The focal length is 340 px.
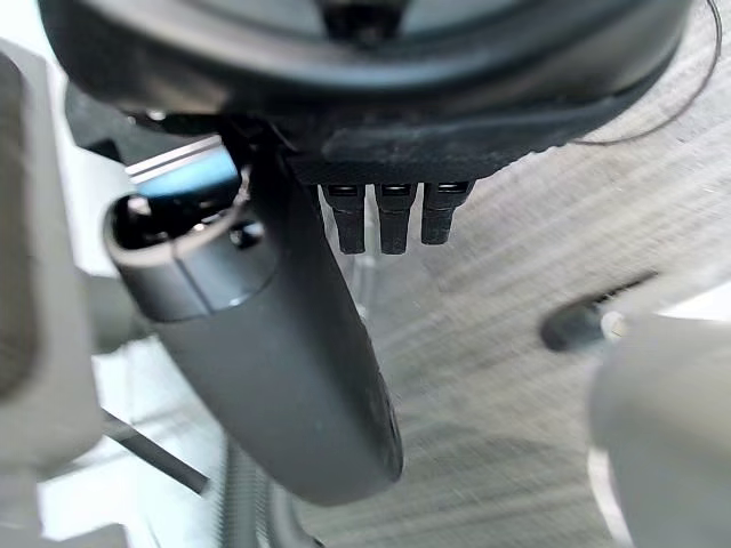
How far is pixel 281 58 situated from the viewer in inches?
1.56

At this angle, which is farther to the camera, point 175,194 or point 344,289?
point 344,289

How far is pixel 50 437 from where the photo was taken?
166 mm

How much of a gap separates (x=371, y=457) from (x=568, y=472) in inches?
24.31

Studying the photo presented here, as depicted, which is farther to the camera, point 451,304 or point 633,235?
point 451,304

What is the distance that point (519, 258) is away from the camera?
58.7cm

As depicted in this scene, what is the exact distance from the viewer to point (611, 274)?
1.710 ft

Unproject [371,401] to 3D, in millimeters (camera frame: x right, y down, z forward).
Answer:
(1, 28, 80)

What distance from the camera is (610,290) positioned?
1.711ft

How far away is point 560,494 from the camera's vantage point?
21.55 inches

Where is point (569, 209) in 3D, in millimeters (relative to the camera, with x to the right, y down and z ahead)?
(321, -111, 551)

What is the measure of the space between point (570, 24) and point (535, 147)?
23mm

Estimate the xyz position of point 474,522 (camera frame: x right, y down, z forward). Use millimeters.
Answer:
(188, 433, 611)

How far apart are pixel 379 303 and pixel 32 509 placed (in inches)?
23.66

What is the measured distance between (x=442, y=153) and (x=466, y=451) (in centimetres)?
67.6

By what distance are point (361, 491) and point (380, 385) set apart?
0.028 metres

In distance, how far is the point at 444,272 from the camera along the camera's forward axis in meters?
0.651

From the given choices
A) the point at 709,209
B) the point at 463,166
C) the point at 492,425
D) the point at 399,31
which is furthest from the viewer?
the point at 492,425

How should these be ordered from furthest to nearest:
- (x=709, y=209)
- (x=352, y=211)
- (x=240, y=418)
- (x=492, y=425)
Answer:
(x=492, y=425)
(x=709, y=209)
(x=352, y=211)
(x=240, y=418)

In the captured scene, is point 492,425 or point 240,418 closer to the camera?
point 240,418

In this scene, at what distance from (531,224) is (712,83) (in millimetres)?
300

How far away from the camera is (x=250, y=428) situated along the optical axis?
0.210ft

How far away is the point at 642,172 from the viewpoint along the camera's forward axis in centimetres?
50.6
